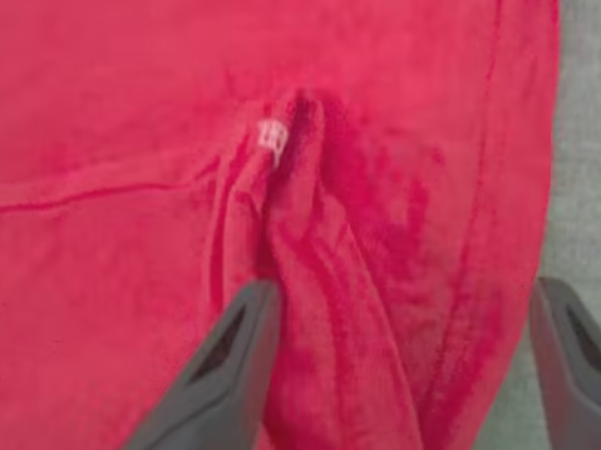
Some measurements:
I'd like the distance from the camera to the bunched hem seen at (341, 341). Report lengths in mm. 138mm.
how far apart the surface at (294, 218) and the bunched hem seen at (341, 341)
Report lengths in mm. 30mm.
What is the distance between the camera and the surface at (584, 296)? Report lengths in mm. 137mm.
